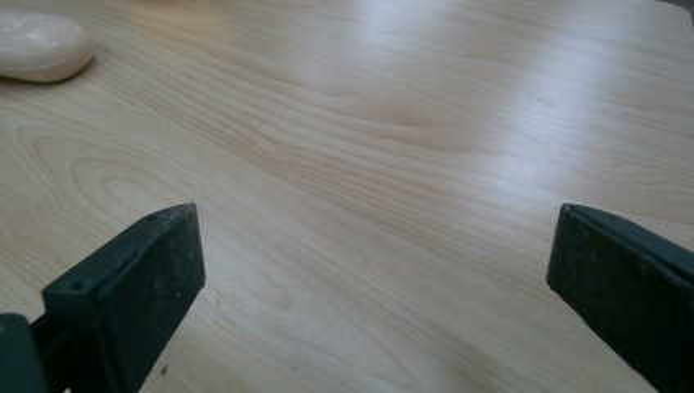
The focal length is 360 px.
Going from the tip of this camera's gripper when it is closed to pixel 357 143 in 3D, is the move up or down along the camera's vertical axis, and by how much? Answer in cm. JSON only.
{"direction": "up", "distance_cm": 3.6}

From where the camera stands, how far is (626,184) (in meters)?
0.184

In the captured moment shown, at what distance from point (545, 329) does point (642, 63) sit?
0.260m

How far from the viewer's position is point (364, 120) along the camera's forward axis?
211 millimetres

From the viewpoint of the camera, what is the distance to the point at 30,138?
0.577ft

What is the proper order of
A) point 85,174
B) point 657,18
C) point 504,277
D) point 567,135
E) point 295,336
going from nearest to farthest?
1. point 295,336
2. point 504,277
3. point 85,174
4. point 567,135
5. point 657,18

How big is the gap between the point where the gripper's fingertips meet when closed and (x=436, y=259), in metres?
0.052

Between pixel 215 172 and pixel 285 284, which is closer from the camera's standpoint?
pixel 285 284

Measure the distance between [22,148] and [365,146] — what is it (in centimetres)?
17.0

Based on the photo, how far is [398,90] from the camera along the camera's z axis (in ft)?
0.769

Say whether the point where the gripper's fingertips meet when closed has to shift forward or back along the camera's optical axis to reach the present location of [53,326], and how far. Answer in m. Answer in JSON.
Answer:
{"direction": "back", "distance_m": 0.058}

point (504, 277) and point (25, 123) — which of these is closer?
point (504, 277)

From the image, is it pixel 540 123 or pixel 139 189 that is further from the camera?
pixel 540 123

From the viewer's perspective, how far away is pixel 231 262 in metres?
0.144

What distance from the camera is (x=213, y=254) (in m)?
0.146

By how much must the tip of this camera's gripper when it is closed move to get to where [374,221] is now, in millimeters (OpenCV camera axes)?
(4, 5, 50)

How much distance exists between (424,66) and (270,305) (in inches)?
7.98

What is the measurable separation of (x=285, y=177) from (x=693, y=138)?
0.241 meters

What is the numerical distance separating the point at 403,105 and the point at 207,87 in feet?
0.404

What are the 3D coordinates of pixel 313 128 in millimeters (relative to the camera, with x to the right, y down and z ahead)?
(-19, -39, 204)

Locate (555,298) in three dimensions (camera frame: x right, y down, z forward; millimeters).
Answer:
(83, 41, 140)

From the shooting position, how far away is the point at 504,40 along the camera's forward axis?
292 mm

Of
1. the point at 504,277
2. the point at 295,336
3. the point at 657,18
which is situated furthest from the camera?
the point at 657,18

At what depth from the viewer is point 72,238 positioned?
14.4cm

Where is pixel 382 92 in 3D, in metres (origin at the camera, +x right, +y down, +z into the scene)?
(0.023, -0.068, 0.232)

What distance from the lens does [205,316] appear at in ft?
0.422

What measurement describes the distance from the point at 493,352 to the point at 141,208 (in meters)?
0.155
